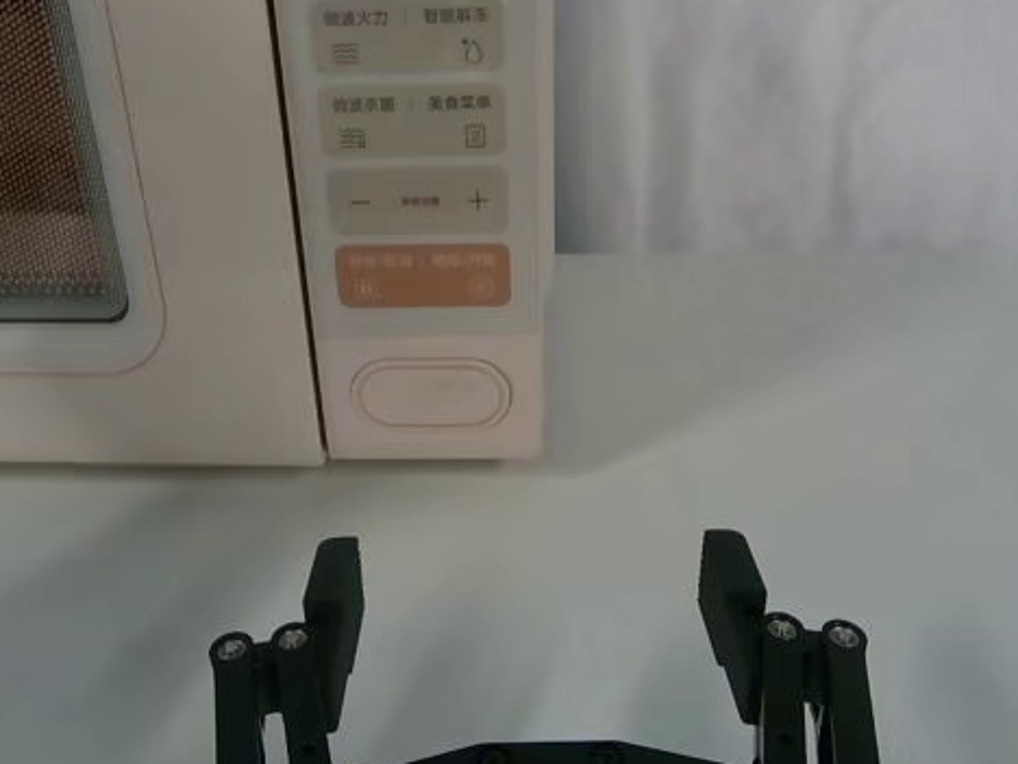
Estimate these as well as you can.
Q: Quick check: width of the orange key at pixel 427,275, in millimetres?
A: 22 millimetres
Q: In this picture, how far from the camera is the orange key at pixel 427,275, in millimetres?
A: 287 millimetres
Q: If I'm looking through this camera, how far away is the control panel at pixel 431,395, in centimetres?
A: 30.7 centimetres
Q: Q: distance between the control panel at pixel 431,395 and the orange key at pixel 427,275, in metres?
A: 0.047 metres
